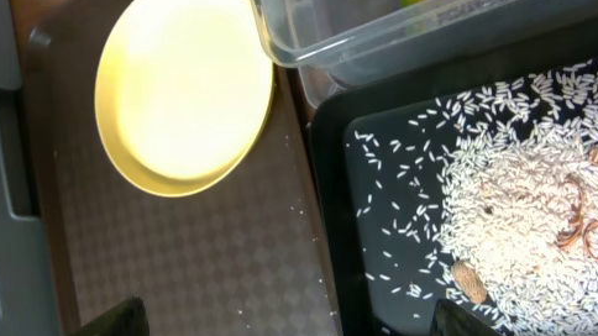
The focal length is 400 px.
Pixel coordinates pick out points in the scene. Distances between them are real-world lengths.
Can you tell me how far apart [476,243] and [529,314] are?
50 mm

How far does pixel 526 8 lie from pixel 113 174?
354mm

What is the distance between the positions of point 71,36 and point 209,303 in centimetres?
31.3

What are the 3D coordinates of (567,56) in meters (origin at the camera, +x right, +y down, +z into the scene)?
(0.155, -0.064, 0.239)

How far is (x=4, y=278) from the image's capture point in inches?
14.68

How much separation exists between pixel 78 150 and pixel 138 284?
0.508ft

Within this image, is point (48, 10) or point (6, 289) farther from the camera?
point (48, 10)

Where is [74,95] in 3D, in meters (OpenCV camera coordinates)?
(-0.233, -0.075, 0.410)

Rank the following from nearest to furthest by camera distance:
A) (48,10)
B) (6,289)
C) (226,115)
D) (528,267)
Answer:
1. (528,267)
2. (226,115)
3. (6,289)
4. (48,10)

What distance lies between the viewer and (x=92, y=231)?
1.281 ft

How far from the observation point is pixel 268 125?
0.32 metres

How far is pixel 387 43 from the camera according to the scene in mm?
191

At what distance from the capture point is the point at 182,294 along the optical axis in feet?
1.12

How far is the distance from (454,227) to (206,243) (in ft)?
0.64

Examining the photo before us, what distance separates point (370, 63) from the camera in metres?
0.25

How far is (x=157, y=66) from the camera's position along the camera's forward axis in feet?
1.19

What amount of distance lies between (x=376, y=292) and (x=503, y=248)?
0.09 metres

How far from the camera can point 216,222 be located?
33.1 cm

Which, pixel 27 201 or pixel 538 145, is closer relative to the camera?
pixel 538 145

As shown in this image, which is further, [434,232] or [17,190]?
[17,190]

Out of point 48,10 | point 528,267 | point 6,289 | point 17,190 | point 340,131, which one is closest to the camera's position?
point 528,267

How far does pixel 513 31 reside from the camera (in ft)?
0.77

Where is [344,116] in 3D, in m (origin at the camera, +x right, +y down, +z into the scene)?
(0.031, -0.035, 0.283)
